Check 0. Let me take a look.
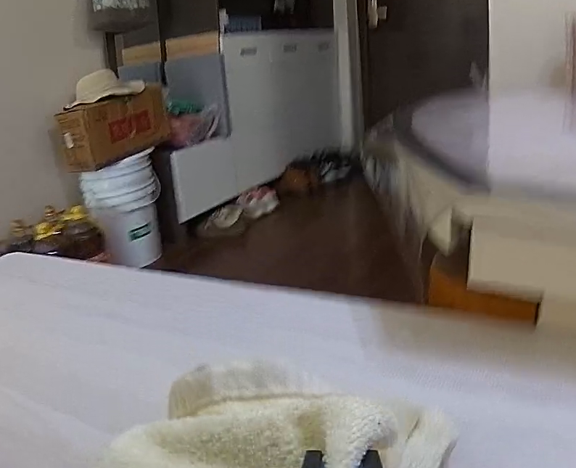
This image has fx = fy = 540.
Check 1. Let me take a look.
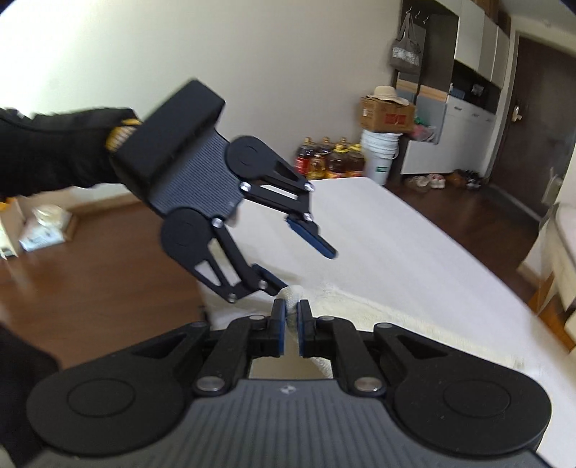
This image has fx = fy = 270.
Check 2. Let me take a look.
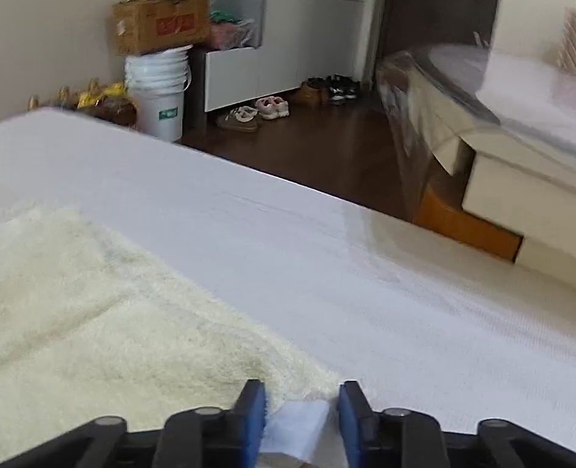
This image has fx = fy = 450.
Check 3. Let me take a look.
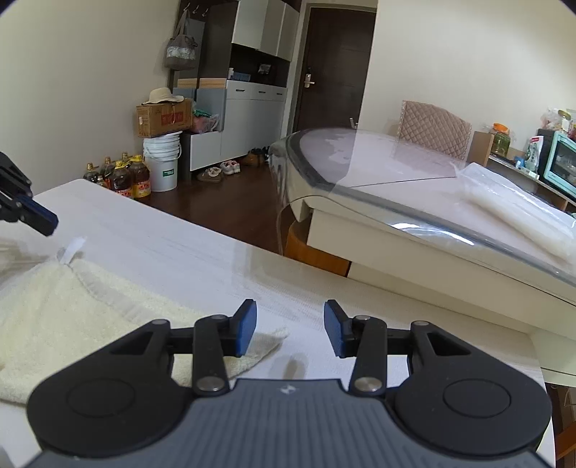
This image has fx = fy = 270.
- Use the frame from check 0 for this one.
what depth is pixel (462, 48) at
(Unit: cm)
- It's 300 centimetres away.
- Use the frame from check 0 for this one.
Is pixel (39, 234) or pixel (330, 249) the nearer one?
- Looks like pixel (39, 234).
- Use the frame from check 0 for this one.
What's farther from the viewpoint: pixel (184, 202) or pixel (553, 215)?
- Pixel (184, 202) is further away.
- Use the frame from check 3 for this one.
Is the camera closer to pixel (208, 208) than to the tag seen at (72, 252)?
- No
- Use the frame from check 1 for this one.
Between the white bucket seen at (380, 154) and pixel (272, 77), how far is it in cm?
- 101 centimetres or so.
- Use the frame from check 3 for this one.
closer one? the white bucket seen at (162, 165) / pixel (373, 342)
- Pixel (373, 342) is closer.
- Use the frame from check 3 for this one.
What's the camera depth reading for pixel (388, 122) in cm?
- Estimated at 143 centimetres.
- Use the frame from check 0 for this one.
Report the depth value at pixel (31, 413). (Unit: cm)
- I'd say 29 centimetres.
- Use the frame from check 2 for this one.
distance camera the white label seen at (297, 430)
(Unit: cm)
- That's 12 centimetres.
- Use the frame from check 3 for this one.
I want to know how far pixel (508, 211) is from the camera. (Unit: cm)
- Pixel (508, 211) sits about 21 centimetres away.
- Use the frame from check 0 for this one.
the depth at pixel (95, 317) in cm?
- I'd say 40 centimetres.
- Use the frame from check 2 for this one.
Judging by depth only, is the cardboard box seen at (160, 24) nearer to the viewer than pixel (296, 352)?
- No
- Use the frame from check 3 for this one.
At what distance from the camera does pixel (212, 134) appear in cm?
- I'd say 211 centimetres.
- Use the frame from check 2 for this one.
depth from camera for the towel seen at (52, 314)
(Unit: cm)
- 20 centimetres from the camera.
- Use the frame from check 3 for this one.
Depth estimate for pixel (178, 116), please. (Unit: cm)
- Depth: 176 centimetres.
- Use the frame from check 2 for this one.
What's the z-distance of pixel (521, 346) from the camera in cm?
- 21 centimetres, roughly.
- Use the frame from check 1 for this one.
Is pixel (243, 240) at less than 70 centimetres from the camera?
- Yes
